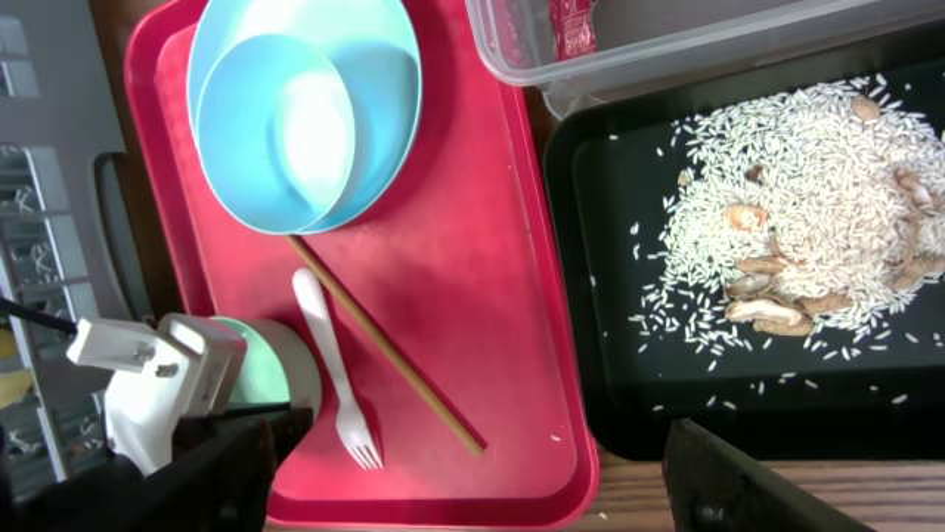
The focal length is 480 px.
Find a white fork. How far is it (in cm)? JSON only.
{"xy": [349, 423], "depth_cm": 35.0}
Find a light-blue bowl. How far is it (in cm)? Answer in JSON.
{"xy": [273, 110], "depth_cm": 33.6}
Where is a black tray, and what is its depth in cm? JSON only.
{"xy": [609, 178], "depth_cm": 27.5}
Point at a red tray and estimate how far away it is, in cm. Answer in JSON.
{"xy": [445, 259], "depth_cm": 31.7}
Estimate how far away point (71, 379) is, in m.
0.34
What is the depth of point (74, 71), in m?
0.38
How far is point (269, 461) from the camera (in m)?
0.09
